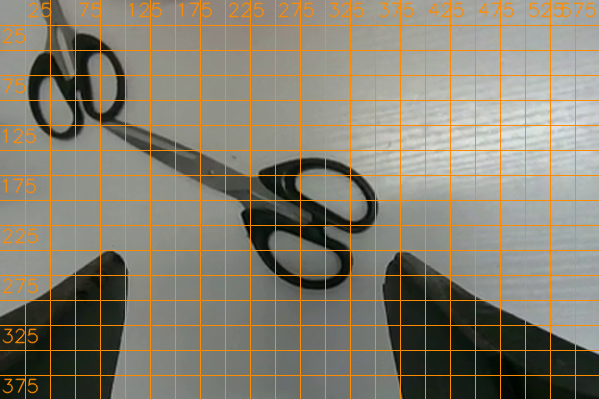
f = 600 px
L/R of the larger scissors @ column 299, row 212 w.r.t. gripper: right
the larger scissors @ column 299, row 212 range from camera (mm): 298
